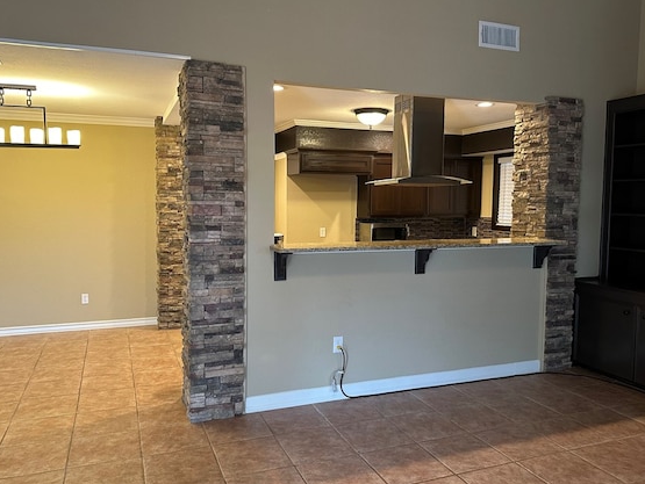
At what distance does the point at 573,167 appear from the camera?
4255 mm

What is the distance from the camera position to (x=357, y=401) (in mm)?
3659

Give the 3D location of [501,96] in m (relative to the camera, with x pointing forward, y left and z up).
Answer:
(3.99, -1.40, 1.14)

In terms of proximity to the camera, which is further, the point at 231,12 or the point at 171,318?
the point at 171,318

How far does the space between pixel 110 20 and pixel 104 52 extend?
7.4 inches

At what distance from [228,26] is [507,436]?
3081 millimetres

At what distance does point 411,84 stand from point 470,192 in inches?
148

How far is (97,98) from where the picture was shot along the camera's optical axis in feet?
14.3

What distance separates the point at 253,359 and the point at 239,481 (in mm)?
926

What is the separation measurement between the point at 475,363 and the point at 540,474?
1448 mm

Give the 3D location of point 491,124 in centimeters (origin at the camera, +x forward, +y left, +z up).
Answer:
(625, -207, 145)

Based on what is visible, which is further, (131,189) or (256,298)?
(131,189)

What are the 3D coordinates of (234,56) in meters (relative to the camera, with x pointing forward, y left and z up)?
(3.22, 0.56, 1.18)

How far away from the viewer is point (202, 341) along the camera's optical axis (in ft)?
10.7

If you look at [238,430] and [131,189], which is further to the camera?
[131,189]

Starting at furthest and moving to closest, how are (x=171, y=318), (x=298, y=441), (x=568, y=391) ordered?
1. (x=171, y=318)
2. (x=568, y=391)
3. (x=298, y=441)

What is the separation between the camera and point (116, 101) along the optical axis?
14.8ft

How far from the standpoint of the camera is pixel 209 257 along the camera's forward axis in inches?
128

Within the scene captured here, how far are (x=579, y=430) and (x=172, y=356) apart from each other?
10.8ft

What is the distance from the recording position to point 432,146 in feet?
13.7

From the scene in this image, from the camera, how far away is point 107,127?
5480 millimetres

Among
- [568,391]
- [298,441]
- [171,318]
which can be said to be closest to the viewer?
[298,441]

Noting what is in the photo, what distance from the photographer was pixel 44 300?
17.7 feet
